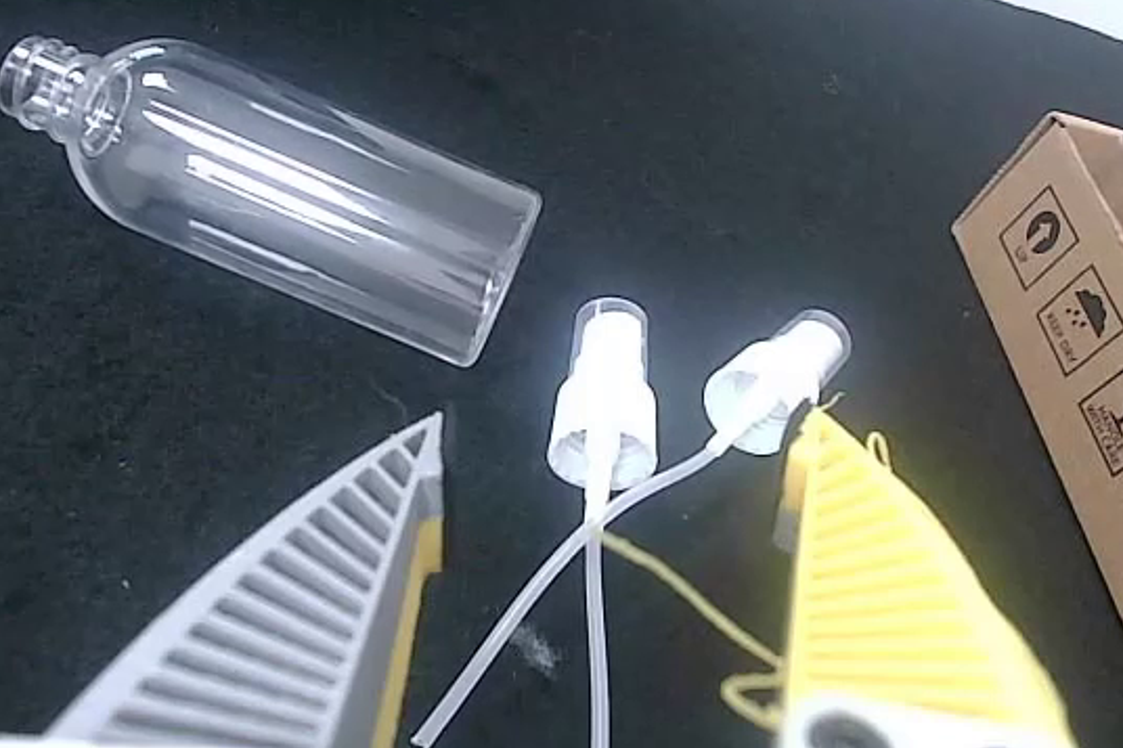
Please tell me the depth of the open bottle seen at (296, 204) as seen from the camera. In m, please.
0.205 metres

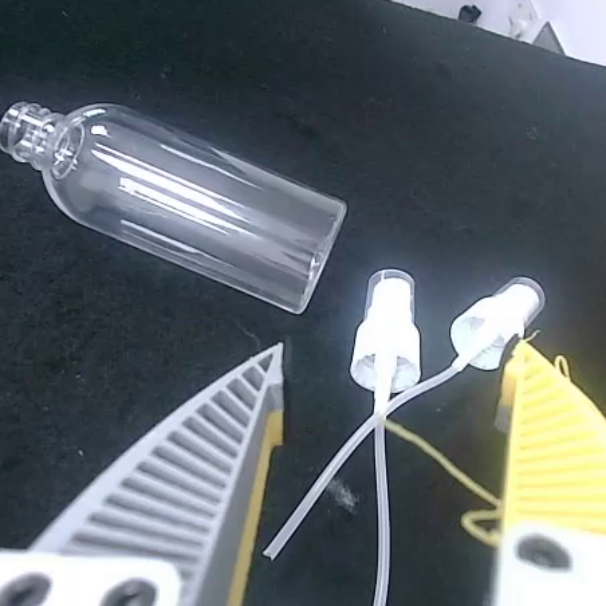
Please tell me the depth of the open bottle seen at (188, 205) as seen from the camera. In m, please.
0.205 metres

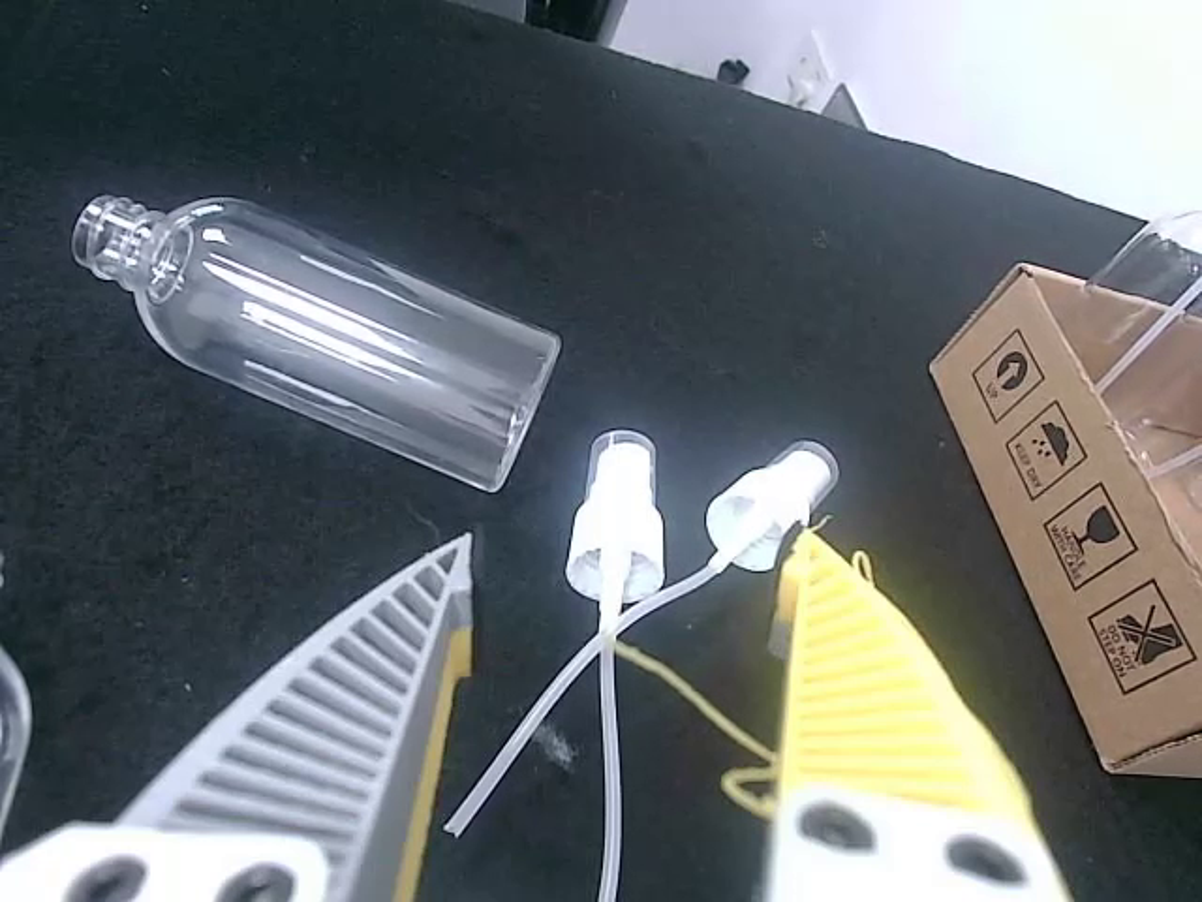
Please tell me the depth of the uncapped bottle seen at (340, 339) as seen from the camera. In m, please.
0.205 metres

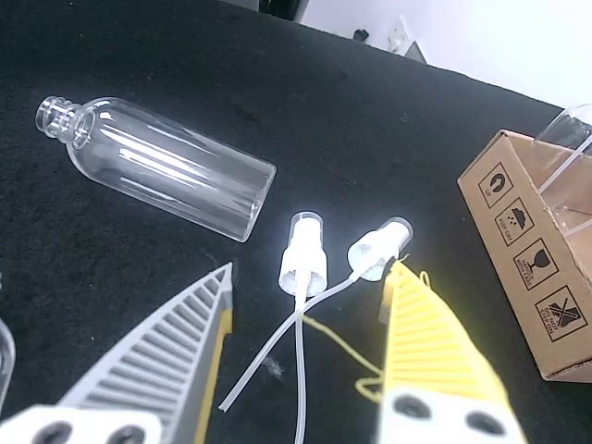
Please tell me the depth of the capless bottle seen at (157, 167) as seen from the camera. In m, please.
0.206 metres

